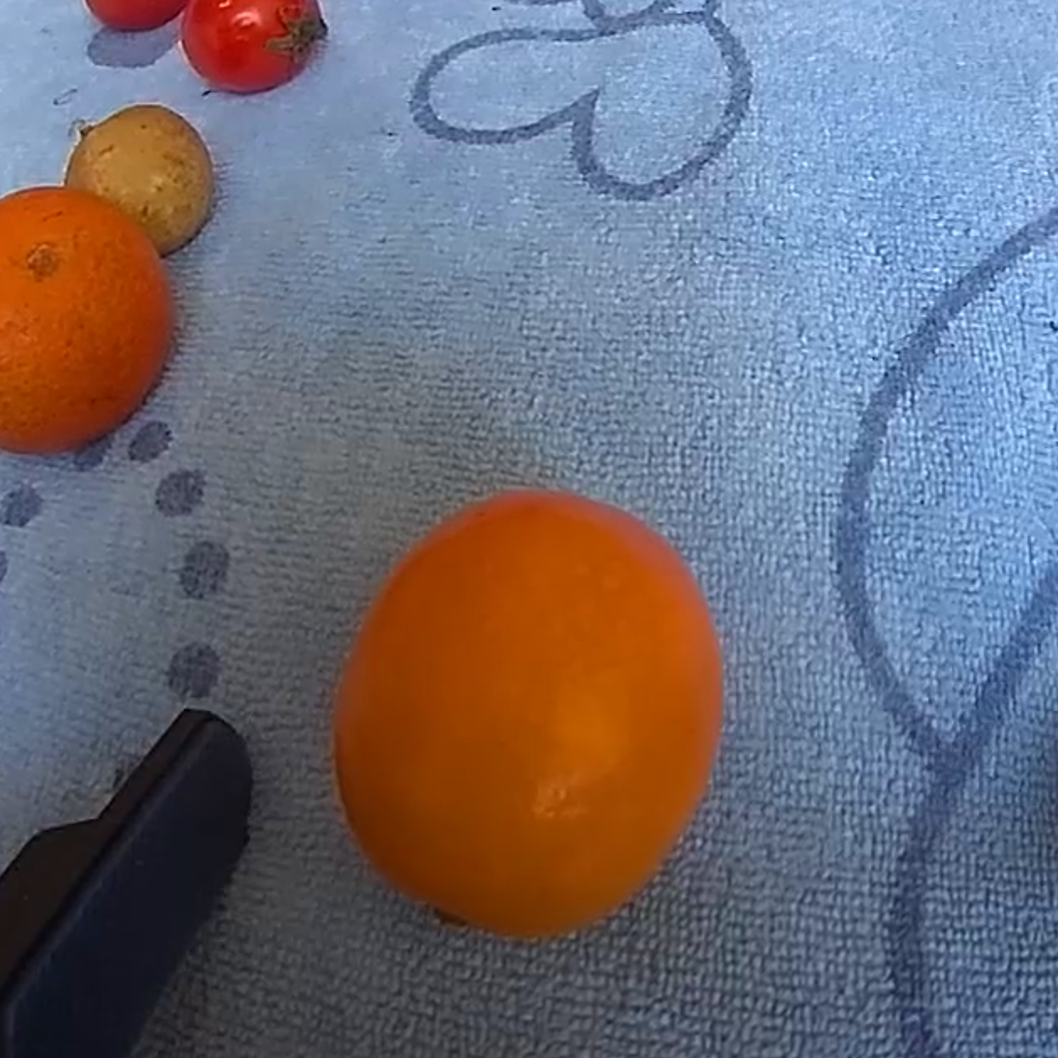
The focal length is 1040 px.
If someone denied that the smooth orange at pixel <528, 696> is nearer the camera than the tan fruit at pixel <144, 157>, would they be wrong or right?

Wrong

Suppose both were swapped for identical balls at the same spots. Which ball would appear larger, the tan fruit at pixel <144, 157> or the smooth orange at pixel <528, 696>?

The smooth orange

If paper is unrolled rightward across the image from beyond both, which of the tan fruit at pixel <144, 157> or the smooth orange at pixel <528, 696> vanishes under it first?

The tan fruit

Compared with panning right, does panning the camera left carry less or more chance of the tan fruit at pixel <144, 157> blocking the middle of the view?

More

